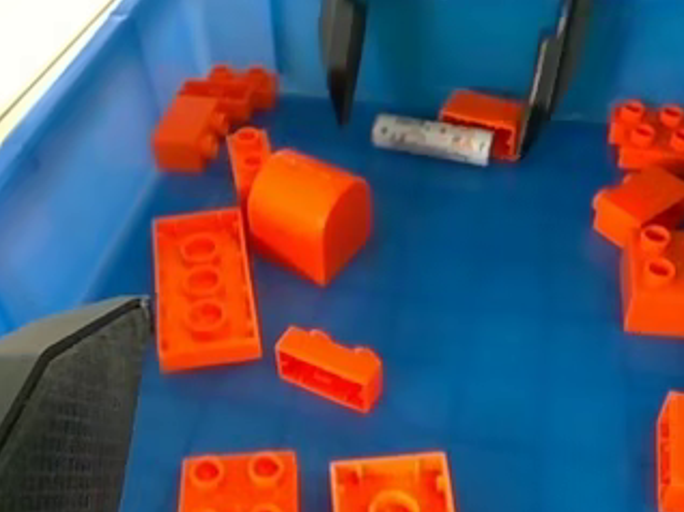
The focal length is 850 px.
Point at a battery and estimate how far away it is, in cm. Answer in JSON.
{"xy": [433, 136], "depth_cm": 31.1}
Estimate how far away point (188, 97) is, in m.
0.33
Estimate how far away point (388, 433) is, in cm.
23.4
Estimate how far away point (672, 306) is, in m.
0.25
